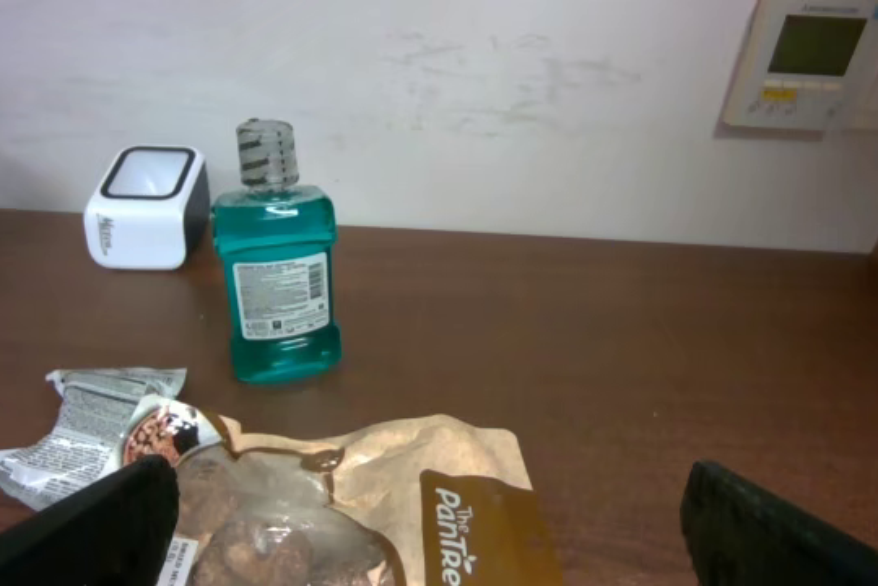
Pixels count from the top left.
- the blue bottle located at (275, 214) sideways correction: Left by 3.7 inches.
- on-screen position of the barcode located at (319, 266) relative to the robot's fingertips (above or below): Above.
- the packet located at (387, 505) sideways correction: Left by 0.8 inches.
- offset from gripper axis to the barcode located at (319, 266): Left by 2.9 inches; down by 2.3 inches.
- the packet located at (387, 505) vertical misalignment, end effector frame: Down by 4.9 inches.
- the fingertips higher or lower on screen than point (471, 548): Higher.
